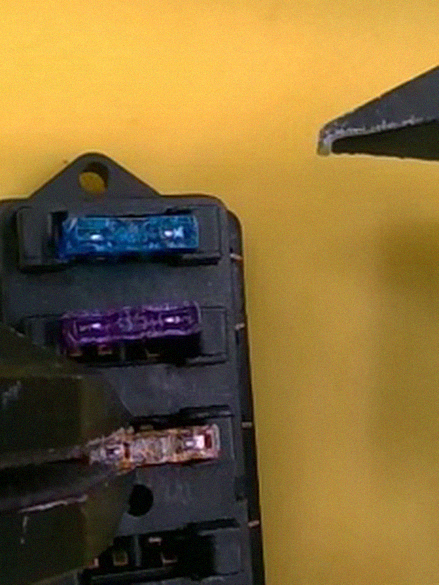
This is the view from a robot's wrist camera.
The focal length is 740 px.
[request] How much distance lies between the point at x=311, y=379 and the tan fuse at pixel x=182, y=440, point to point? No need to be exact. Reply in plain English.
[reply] Estimated: 42 mm.
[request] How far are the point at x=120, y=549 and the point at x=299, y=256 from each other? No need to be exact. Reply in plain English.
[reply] I'd say 64 mm.
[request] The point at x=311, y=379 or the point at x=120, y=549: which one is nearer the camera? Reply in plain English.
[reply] The point at x=120, y=549, it seems.
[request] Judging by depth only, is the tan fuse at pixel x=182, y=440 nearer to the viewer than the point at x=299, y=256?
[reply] yes
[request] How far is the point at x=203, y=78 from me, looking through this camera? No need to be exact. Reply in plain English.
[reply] Around 139 mm.
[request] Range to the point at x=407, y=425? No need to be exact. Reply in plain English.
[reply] I'd estimate 147 mm.
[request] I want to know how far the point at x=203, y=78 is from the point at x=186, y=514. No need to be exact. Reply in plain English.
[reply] About 78 mm apart.
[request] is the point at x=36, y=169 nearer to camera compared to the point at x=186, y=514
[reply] no
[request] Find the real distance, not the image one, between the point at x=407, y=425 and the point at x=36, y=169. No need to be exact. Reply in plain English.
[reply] About 86 mm apart.
